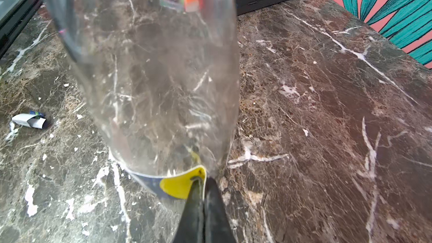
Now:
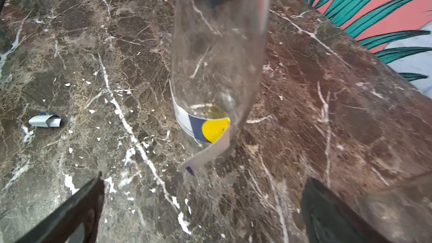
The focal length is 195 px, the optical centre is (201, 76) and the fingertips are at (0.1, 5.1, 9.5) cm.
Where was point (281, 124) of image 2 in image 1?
[300, 170]
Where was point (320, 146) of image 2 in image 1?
[359, 214]
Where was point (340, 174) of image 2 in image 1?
out of view
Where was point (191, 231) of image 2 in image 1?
out of view
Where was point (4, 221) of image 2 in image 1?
out of view
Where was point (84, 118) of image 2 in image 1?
[69, 123]
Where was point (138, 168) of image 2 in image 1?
[105, 194]
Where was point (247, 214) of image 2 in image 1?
out of view
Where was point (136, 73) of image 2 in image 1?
[140, 80]
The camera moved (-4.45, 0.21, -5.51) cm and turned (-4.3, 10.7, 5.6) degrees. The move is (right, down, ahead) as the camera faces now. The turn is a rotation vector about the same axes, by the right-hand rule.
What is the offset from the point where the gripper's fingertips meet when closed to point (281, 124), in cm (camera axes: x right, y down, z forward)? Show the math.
Match in image 1: (300, 170)
Lens distortion: small
With the camera's turn undone = (300, 170) rotated by (4.3, -10.7, -5.6) degrees = (263, 139)
Parallax in x = 263 − 281 = -18 px
Pixels from centre = 263 − 201 = 62 px
Depth = (focal length × move right − pixels from centre × move ahead) ÷ parallax = (195 × (-4.45) − 62 × (-5.51)) ÷ (-18) = (-867.75 − (-341.62)) ÷ (-18) = -526.13 ÷ (-18) = 29.2 cm
Right of the camera ≈ 11.9 cm
Down from the camera ≈ 6.8 cm
From the fingertips = (right, down, depth) − fingertips = (11.9, 6.8, 29.2) − (0.1, 5.1, 9.5) = (11.8, 1.7, 19.7) cm
Would closing now pinch that exact spot? no
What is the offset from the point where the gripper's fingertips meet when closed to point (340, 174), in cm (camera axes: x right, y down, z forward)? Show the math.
Match in image 1: out of view, so can't triangulate
Depth by eye ≈ 25.0 cm
Right of the camera ≈ 17.9 cm
Down from the camera ≈ 11.7 cm
From the fingertips = (right, down, depth) − fingertips = (17.9, 11.7, 25.0) − (0.1, 5.1, 9.5) = (17.8, 6.6, 15.5) cm
Would closing now pinch that exact spot? no
